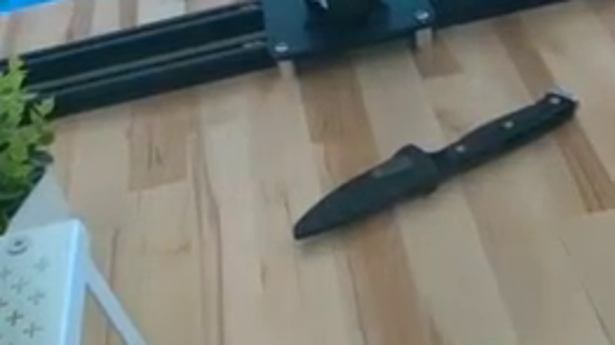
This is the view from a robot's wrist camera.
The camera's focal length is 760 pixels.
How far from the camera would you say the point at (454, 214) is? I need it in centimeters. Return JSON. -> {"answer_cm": 46.5}
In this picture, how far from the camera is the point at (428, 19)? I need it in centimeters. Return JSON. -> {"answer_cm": 58.0}
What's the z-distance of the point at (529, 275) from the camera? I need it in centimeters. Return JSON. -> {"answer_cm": 42.0}
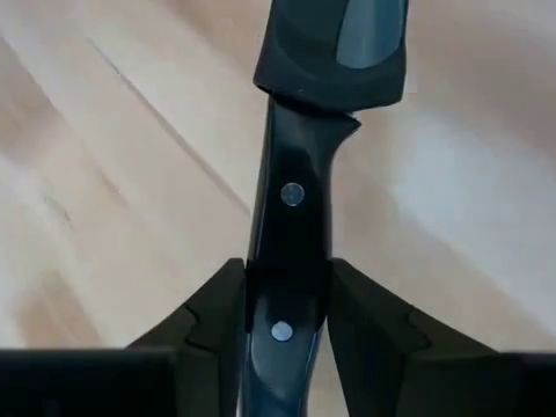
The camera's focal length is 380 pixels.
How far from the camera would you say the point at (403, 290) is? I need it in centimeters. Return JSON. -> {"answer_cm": 14.0}
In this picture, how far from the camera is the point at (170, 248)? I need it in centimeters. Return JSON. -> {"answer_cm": 16.9}
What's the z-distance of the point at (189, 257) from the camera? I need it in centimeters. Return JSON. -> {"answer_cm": 16.6}
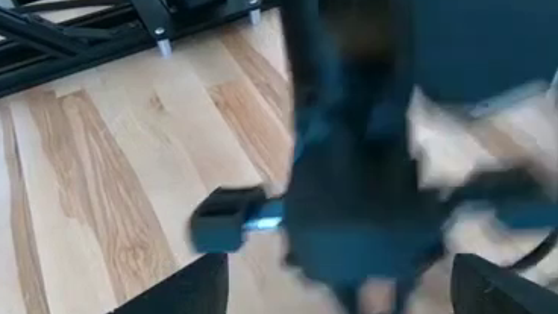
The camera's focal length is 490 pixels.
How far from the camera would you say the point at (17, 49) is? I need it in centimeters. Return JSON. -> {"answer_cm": 52.6}
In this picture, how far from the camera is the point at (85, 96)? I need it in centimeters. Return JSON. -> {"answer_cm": 49.7}
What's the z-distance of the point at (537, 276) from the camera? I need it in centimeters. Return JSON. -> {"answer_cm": 31.8}
